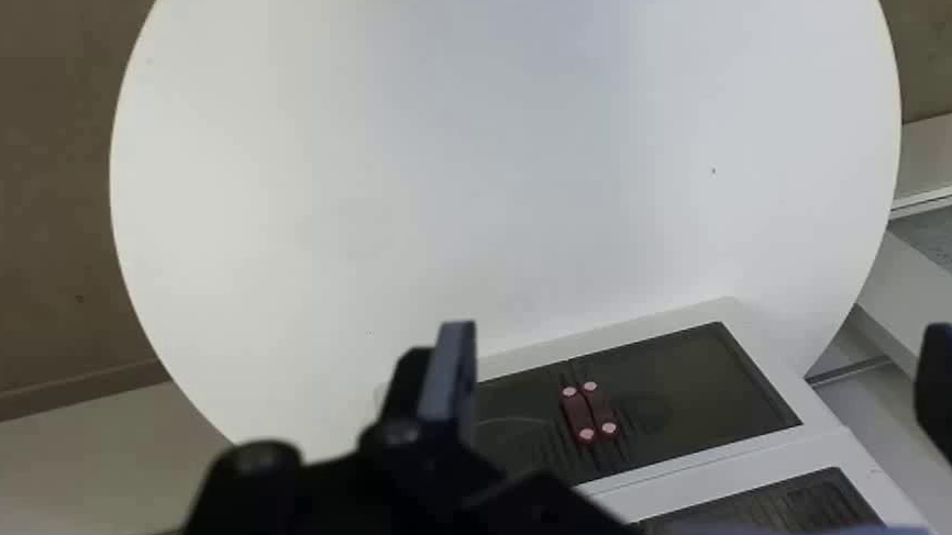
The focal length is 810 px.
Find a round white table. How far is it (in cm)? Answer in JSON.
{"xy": [497, 104], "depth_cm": 87.6}
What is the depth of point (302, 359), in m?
0.972
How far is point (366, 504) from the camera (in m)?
0.110
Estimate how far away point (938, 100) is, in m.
1.954
